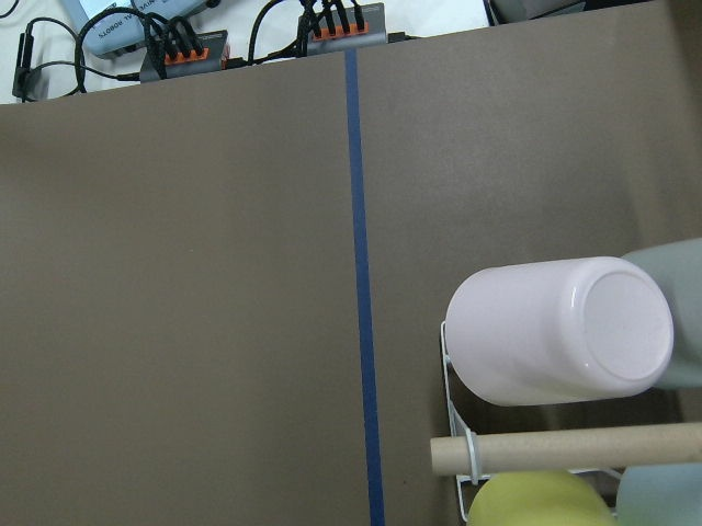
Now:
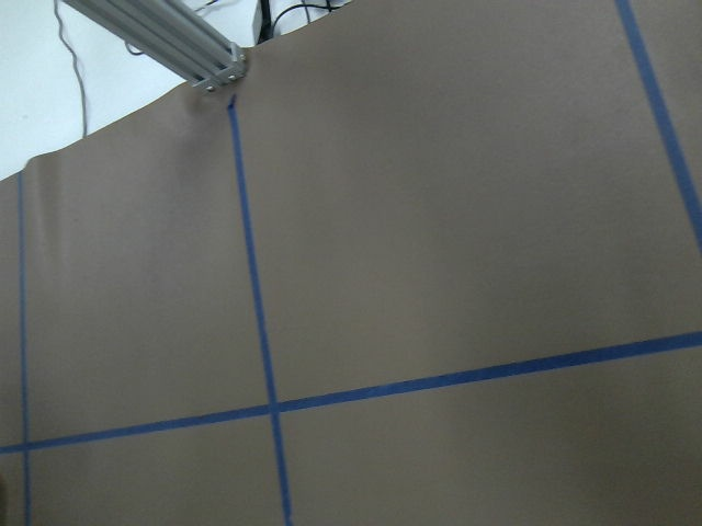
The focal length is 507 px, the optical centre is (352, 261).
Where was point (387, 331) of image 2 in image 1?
[45, 501]
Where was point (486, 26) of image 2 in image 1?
[226, 169]
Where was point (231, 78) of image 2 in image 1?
out of view
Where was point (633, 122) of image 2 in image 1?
[338, 320]
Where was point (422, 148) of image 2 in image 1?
[132, 288]
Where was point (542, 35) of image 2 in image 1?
[276, 198]
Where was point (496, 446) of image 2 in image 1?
out of view
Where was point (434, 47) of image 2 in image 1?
[170, 175]
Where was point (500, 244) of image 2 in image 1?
[186, 424]
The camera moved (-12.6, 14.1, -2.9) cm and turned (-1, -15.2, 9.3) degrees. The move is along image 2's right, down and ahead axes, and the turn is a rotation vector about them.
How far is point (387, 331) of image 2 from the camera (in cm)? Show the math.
Same point in image 1: (45, 501)
Lens distortion: small
Corrected for the turn = (45, 501) rotated by (1, 15.2, -9.3) degrees = (243, 498)
Disparity in y = 498 − 331 = 167 px
Pixels from centre = 498 − 261 = 237 px
Depth = (focal length × move down − pixels from centre × move ahead) / disparity = (507 × 14.1 − 237 × (-2.9)) / 167 = (7148.7 − (-687.3)) / 167 = 7836 / 167 = 46.9 cm
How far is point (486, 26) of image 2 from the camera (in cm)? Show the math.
Same point in image 1: (226, 169)
Lens distortion: small
Corrected for the turn = (226, 169) rotated by (1, 15.2, -9.3) degrees = (349, 173)
Disparity in y = 173 − 26 = 147 px
Pixels from centre = 173 − 261 = -88 px
Depth = (focal length × move down − pixels from centre × move ahead) / disparity = (507 × 14.1 − (-88) × (-2.9)) / 147 = (7148.7 − 255.2) / 147 = 6893.5 / 147 = 46.9 cm
